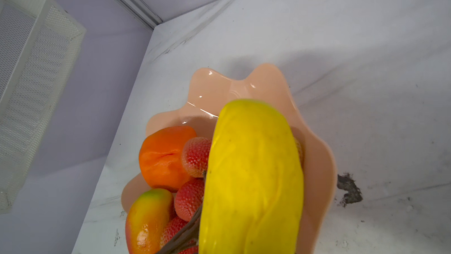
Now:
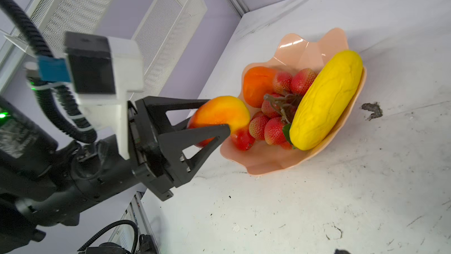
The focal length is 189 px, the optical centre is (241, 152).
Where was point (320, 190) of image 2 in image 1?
out of view
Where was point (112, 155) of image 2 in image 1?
moved
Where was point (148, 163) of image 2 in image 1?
moved
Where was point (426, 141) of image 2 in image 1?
out of view
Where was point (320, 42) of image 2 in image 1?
[249, 82]
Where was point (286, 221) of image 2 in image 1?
out of view
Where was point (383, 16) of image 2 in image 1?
[327, 31]
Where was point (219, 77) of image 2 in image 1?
[134, 116]
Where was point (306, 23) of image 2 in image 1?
[229, 40]
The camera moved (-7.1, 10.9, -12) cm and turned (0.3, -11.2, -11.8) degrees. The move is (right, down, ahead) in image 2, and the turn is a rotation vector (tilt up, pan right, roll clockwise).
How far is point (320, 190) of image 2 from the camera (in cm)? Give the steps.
Same point in image 1: out of view, so can't triangulate
Depth ≈ 27.4 cm
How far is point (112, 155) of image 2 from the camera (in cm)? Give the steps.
Same point in image 1: it moved, so can't triangulate
Depth ≈ 18.6 cm
